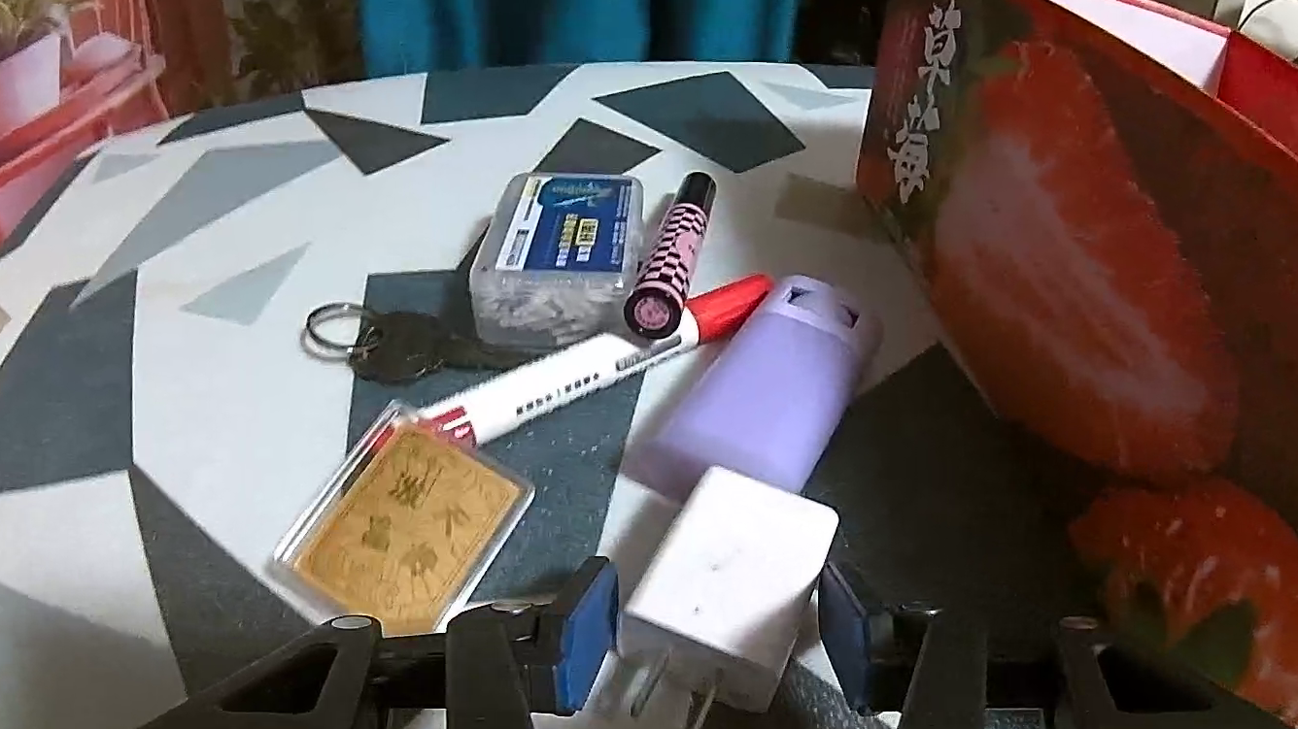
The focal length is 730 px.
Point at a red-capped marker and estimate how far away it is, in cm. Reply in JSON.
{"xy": [594, 369], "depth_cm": 20.8}
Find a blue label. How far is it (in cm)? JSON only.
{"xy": [560, 258], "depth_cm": 22.2}
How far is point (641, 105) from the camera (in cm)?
39.5
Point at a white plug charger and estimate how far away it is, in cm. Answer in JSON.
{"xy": [731, 583], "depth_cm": 14.0}
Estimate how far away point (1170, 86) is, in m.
0.131
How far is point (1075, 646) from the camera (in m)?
0.084
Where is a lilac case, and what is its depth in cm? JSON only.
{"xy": [758, 388], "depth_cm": 19.5}
